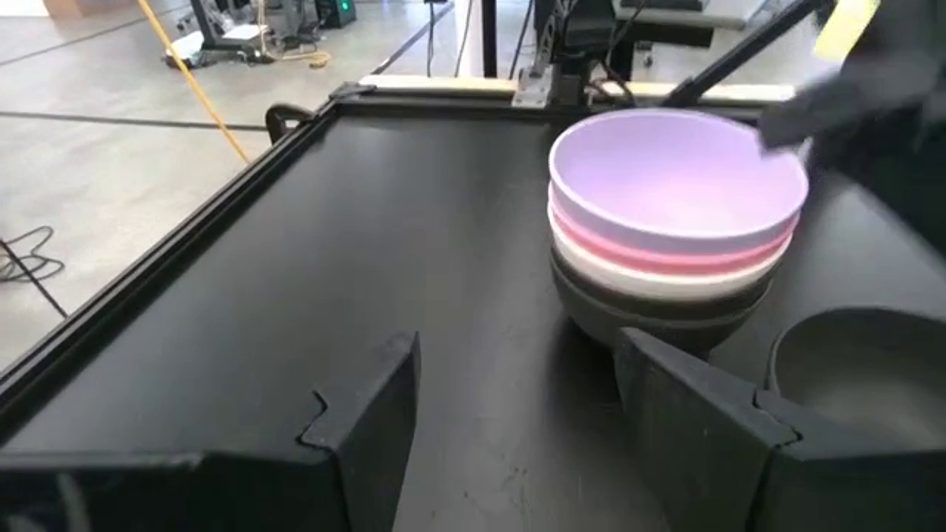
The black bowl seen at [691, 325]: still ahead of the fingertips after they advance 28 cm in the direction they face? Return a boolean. false
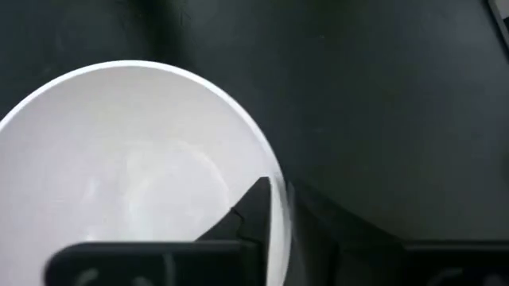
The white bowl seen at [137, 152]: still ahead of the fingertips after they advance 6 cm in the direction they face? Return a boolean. false
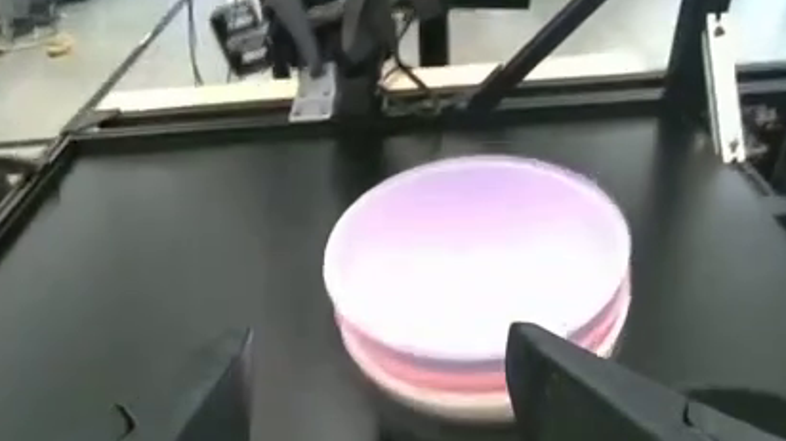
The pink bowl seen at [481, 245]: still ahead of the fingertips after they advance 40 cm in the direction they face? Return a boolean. false
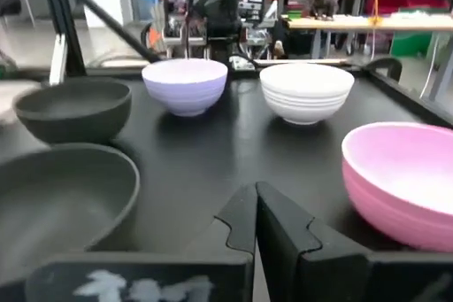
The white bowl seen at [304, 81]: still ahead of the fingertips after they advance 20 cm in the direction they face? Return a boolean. true
